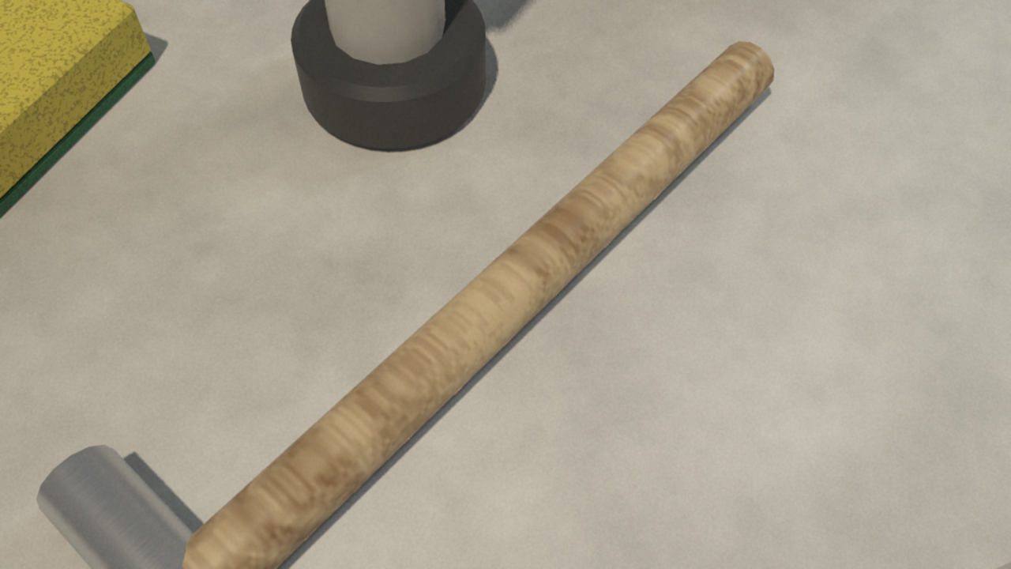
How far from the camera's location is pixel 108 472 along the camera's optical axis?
273 mm

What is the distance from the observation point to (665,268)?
34.7 centimetres

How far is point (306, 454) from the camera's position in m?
0.276

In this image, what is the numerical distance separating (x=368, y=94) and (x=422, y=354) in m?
0.115

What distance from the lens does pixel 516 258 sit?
1.042 ft

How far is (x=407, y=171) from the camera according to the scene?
0.372m

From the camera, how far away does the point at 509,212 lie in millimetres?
361

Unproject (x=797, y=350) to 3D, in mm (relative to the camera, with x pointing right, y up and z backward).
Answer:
(107, -24, -328)

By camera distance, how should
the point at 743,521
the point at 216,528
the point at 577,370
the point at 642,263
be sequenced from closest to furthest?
the point at 216,528, the point at 743,521, the point at 577,370, the point at 642,263

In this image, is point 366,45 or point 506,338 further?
point 366,45

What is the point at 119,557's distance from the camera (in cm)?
25.7

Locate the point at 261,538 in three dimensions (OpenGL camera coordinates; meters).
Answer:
(-0.072, -0.075, -0.263)

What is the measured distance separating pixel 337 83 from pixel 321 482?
16.1cm

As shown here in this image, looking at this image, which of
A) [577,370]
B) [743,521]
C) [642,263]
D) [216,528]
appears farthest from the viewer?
[642,263]

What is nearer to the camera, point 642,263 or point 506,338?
point 506,338

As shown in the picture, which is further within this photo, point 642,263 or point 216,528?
point 642,263

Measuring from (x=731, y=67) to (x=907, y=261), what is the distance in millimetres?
106

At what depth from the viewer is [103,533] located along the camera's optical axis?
261mm

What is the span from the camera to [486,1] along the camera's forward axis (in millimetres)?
432

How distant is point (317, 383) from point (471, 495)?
0.069 metres

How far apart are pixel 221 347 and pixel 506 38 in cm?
19.6

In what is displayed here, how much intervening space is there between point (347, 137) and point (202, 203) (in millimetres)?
65

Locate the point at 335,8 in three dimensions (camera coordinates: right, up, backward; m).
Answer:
(-0.065, 0.106, -0.343)
